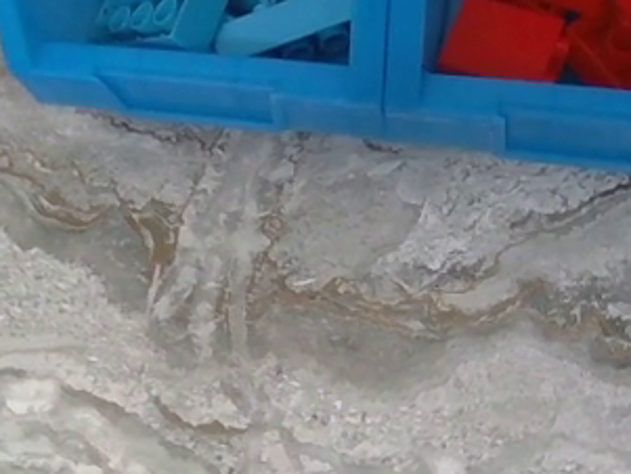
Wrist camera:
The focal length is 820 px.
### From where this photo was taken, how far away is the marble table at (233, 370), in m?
about 0.329 metres

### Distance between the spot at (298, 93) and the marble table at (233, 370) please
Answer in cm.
about 11.3 centimetres

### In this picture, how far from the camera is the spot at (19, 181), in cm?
about 36.6 centimetres

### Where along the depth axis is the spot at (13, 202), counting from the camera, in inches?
about 14.3 inches

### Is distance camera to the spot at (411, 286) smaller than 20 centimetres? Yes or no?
no

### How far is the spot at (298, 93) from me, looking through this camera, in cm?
about 30.1 centimetres

